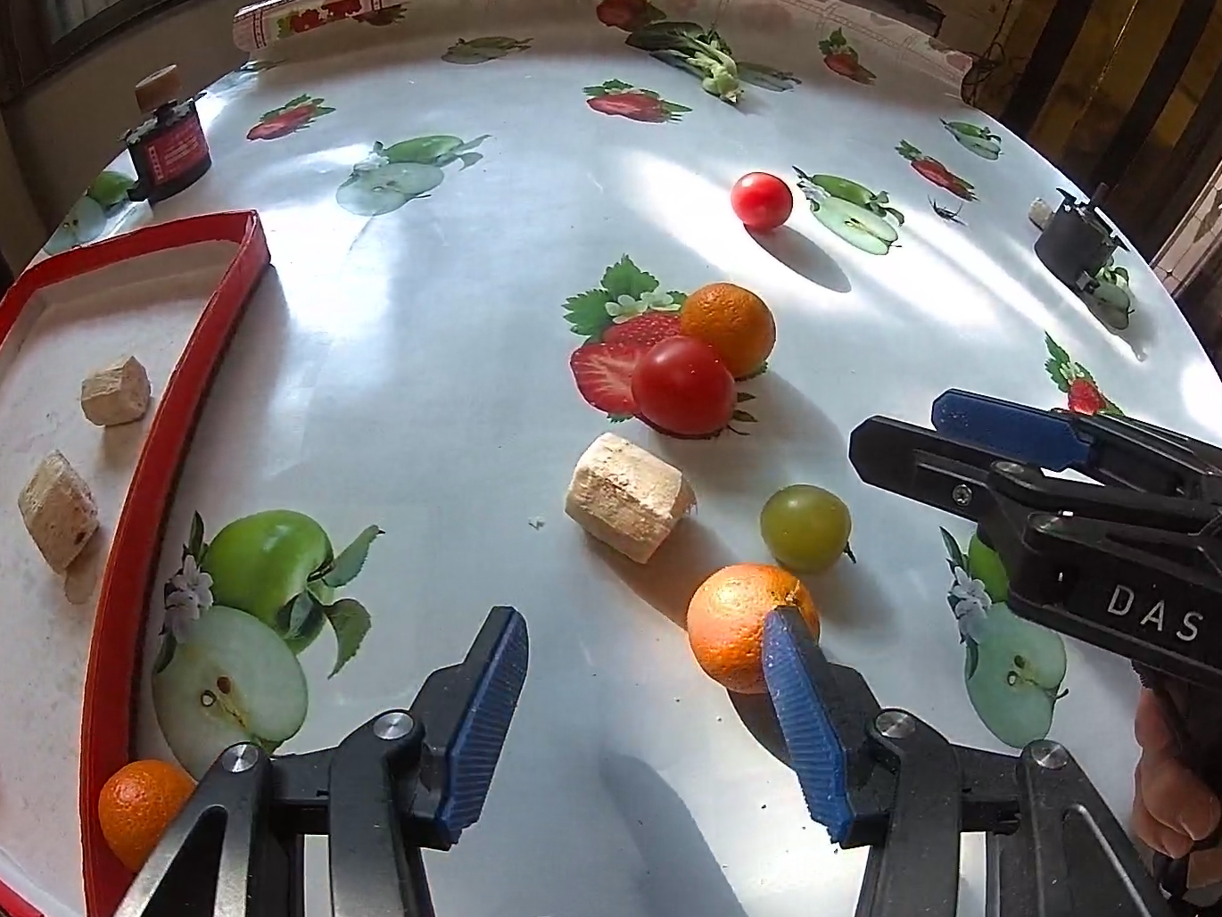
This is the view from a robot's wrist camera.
Input: Tell me the width of the green fruit at pixel [802, 521] in the real world. Roughly is fine.
Output: 0.03 m
Input: How far is the red-rimmed white tray at pixel [187, 303] from me, looking through this camera?
[A] 0.63 m
[B] 0.18 m
[C] 0.34 m
[D] 1.16 m
Output: [B] 0.18 m
Input: Which has the lower depth value, the orange at pixel [727, 609] or the green fruit at pixel [802, 521]?
[A] the orange
[B] the green fruit
Output: [A] the orange
